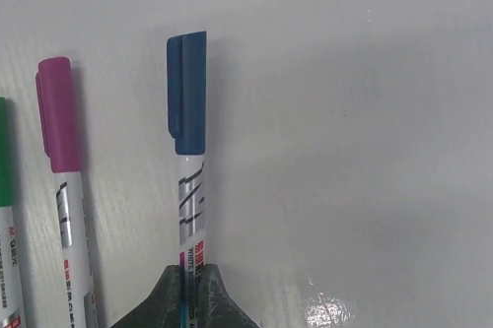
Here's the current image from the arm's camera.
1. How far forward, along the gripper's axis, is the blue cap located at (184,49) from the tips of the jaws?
45 mm
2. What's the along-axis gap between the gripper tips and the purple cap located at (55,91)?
45 mm
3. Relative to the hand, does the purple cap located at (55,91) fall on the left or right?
left
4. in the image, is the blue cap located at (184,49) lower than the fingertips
no
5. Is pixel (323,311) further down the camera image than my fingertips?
yes
